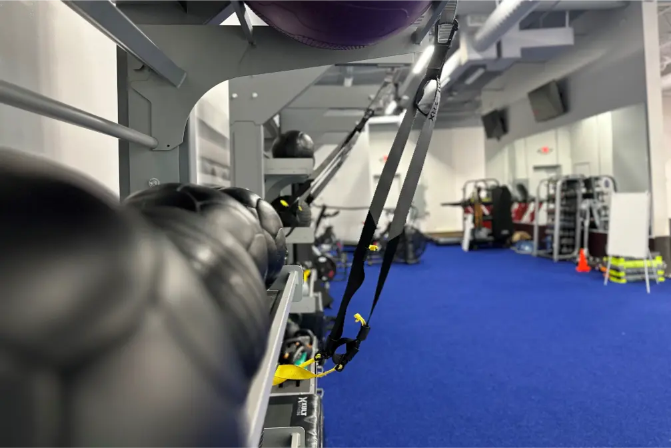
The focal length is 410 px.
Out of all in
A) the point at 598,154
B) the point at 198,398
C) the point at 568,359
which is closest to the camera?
the point at 198,398

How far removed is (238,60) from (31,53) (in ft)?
1.48

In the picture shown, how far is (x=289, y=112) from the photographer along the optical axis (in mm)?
3928

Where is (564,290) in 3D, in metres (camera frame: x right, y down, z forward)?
(2.48, 0.72, 4.43)

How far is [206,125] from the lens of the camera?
2.25 m

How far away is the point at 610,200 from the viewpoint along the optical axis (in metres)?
5.41

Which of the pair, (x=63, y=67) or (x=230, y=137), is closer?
(x=63, y=67)

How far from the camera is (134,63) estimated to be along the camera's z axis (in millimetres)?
1069

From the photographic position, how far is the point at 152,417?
23 centimetres

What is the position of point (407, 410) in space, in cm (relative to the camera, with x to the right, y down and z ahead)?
(33, 85, 188)

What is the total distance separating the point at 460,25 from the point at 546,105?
271cm

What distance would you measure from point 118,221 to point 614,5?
750cm

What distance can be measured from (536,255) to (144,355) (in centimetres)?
798

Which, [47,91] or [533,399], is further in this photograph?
[533,399]

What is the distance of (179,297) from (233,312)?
8 centimetres

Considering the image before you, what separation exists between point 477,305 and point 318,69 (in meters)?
2.74

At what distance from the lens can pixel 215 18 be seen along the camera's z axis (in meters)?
1.19

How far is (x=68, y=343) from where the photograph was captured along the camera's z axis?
0.70ft

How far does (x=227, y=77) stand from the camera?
107 cm

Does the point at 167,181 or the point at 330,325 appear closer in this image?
the point at 167,181

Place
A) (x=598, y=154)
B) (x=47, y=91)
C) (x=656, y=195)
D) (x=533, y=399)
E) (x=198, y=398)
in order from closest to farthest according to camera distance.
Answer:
1. (x=198, y=398)
2. (x=47, y=91)
3. (x=533, y=399)
4. (x=656, y=195)
5. (x=598, y=154)

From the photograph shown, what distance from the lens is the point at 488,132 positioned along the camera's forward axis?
10016 millimetres

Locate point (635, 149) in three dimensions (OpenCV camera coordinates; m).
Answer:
(4.22, -1.05, 5.78)
